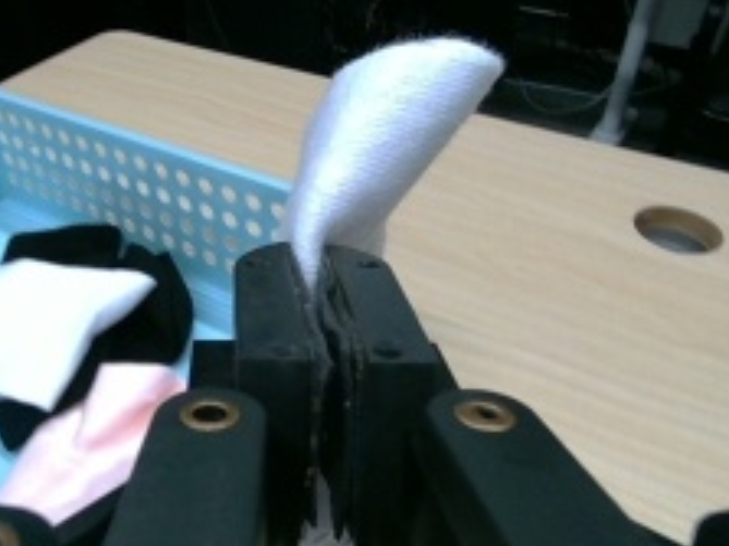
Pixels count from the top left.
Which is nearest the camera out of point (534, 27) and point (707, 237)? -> point (707, 237)
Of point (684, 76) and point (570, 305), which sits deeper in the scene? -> point (684, 76)
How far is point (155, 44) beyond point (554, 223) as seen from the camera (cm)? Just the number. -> 19.7
